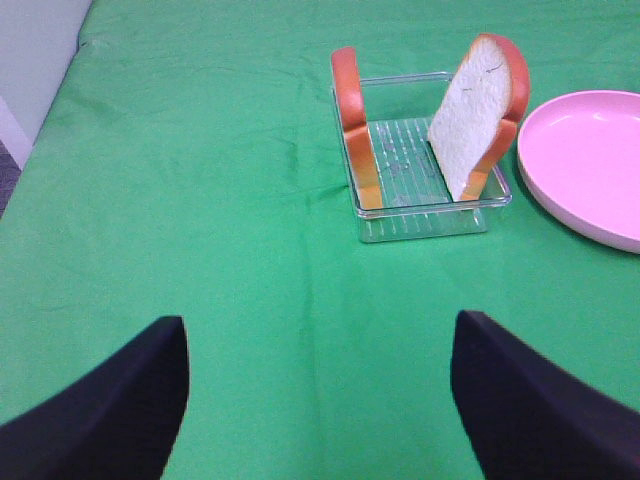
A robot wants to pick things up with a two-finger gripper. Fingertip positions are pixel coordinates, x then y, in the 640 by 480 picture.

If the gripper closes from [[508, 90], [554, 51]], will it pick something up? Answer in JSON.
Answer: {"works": false, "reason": "finger_hits_object"}

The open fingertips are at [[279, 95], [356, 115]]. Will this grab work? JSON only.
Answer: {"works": false, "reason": "finger_hits_object"}

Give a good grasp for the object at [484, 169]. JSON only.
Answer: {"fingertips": [[308, 83], [383, 104]]}

